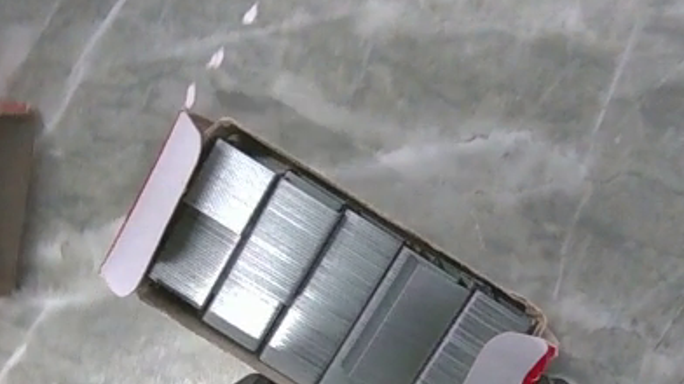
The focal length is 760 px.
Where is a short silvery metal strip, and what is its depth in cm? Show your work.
Position in the image: (318, 320)
Endpoints: (285, 375), (376, 224)
Apparent size = sqrt((376 - 285)^2 + (375 - 224)^2) = 176 px
Real size ≈ 3.5 cm
Depth = focal length * real size / apparent size = 760 * 3.5 / 176 = 15.1 cm
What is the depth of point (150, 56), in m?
0.147
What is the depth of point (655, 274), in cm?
14.8
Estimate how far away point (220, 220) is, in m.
0.144
